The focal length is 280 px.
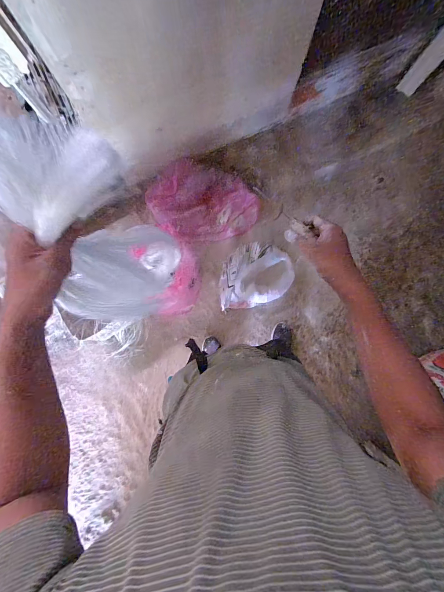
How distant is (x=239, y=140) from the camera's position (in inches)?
57.86

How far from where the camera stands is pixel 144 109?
115.0 cm

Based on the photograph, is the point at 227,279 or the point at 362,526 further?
the point at 227,279

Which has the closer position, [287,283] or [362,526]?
[362,526]

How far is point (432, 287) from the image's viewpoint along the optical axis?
1482 millimetres

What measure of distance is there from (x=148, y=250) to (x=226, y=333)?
577mm

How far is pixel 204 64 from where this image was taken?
1.149 m

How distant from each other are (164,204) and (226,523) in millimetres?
1474

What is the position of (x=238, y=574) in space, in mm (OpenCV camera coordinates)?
(11, 177, 179)

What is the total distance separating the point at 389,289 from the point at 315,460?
161.8 cm

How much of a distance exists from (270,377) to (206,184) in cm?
134.8

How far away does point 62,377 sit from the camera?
1444mm

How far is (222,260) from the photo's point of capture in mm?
1444

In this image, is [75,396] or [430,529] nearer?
[430,529]

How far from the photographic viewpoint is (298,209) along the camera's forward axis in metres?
1.580

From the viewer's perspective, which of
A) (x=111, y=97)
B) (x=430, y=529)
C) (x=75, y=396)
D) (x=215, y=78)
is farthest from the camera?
(x=75, y=396)

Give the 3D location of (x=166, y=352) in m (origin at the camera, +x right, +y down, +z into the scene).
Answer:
(-0.289, 0.296, 1.466)

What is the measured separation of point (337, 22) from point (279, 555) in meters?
1.658

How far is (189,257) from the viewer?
1.186m

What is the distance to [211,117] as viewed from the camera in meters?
1.341

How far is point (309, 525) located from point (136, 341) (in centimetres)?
135.4

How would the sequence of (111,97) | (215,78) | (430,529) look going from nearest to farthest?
(430,529) → (111,97) → (215,78)

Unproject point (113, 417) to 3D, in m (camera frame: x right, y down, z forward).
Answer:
(-0.551, 0.618, 1.424)
